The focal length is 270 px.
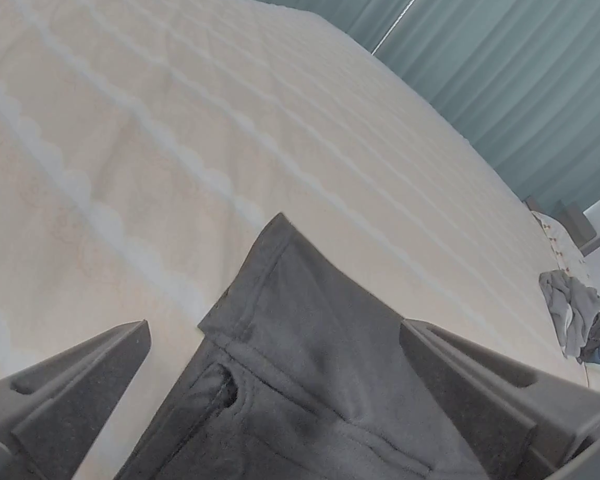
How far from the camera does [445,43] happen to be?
110.2cm

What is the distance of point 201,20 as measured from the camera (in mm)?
319

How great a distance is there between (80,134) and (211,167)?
0.309 feet

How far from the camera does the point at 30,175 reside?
0.341 feet

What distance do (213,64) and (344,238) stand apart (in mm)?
246

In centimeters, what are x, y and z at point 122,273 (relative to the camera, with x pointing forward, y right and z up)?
(12.0, -8.8, -1.9)

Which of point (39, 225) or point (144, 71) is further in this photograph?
point (144, 71)

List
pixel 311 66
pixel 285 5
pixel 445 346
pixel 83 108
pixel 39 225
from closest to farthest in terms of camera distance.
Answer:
pixel 445 346 → pixel 39 225 → pixel 83 108 → pixel 311 66 → pixel 285 5

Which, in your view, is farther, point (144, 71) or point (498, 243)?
point (498, 243)

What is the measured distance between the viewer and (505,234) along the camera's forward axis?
0.586 metres

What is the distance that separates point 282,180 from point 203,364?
154 mm

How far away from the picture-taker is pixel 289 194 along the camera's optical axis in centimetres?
22.0

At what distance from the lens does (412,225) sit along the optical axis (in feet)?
1.033

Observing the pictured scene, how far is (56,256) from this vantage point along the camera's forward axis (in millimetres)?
101

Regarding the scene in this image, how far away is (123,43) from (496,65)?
167.0cm

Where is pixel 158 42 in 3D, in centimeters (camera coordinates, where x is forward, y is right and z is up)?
(23.0, -16.0, 22.2)

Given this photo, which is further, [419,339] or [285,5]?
[285,5]

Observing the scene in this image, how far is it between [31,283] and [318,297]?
16.1 centimetres

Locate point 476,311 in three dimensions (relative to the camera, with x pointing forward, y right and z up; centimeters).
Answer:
(29.9, 21.4, -9.2)

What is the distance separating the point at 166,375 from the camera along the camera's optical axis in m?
0.112

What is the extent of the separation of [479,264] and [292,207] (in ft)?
1.089

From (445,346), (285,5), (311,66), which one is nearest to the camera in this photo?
(445,346)

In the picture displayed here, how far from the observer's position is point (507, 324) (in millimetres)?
339
